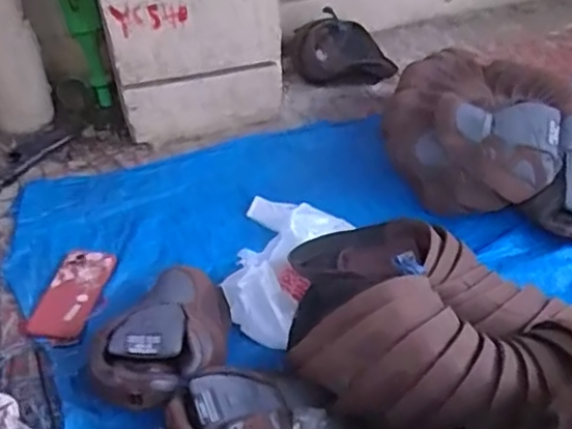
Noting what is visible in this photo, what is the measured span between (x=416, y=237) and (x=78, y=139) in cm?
71.5

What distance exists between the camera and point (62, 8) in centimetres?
120.3

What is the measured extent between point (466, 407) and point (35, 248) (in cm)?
74.7

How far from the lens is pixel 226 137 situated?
4.268ft

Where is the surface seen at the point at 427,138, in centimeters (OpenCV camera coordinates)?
(22.6, -12.1, 99.0)

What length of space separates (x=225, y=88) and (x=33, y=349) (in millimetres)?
585

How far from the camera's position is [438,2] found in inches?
61.38

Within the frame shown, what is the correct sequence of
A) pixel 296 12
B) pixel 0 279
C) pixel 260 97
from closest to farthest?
pixel 0 279 < pixel 260 97 < pixel 296 12

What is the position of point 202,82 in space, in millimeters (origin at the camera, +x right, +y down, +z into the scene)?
(-158, -251, 1200)

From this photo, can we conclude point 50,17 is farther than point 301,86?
No

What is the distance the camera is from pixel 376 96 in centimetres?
137.4

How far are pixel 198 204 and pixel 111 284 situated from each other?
0.694ft

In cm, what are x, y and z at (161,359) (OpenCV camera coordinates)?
(-15.3, 17.7, 78.2)

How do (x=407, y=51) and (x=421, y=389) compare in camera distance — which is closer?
(x=421, y=389)

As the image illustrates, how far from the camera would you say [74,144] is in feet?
4.063

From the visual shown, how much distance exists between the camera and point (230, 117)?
1.272 metres

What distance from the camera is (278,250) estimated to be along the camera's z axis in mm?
1023

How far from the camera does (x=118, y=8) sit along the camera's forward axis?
1.063 meters

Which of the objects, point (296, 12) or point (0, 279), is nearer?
point (0, 279)

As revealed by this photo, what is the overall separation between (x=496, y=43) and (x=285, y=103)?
0.592 meters

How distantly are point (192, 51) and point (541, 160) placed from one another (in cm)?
63.2

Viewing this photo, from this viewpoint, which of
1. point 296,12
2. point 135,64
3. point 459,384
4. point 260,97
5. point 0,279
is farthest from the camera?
point 296,12

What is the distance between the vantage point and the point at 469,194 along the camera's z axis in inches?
38.83
